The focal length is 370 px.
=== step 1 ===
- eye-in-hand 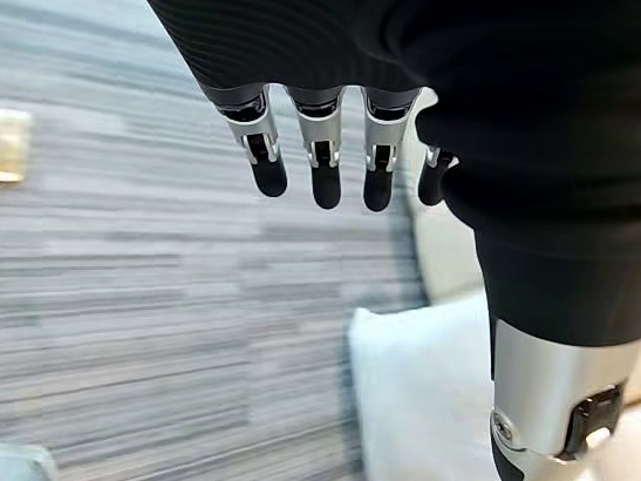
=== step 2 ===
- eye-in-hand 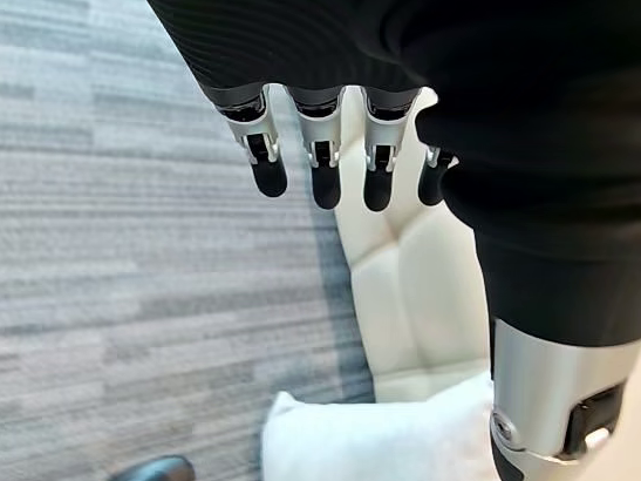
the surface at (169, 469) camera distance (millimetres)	480
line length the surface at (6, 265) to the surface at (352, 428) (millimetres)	511
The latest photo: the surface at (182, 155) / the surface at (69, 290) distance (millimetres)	286
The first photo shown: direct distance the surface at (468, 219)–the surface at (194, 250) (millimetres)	624
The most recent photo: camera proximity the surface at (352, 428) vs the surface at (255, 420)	surface at (352, 428)
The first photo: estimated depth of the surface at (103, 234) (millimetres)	594
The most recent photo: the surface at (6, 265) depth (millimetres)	525
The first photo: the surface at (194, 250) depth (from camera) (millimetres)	640
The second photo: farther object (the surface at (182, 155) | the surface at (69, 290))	surface at (182, 155)
